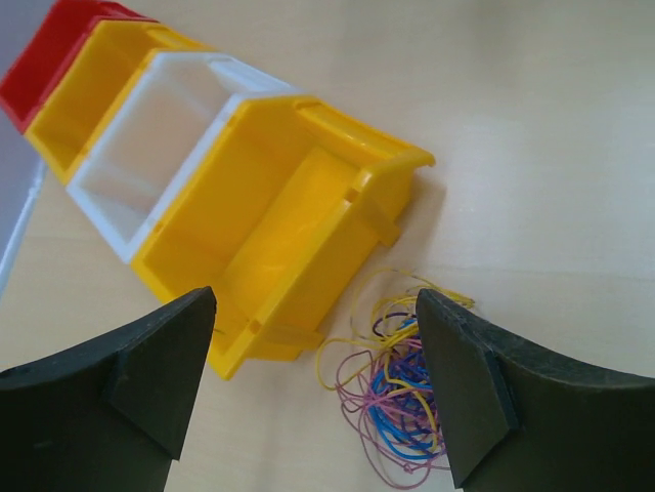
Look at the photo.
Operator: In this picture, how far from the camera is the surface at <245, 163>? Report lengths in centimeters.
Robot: In camera coordinates, the surface at <245, 163> has a depth of 28.7 centimetres.
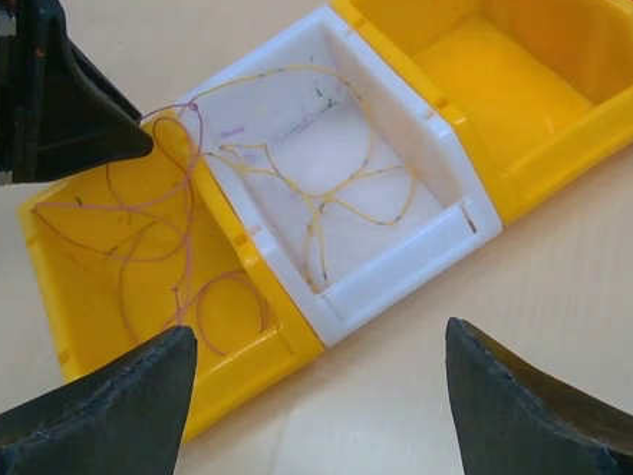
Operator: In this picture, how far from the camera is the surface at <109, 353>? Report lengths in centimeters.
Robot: In camera coordinates, the surface at <109, 353> has a depth of 35.2 centimetres.
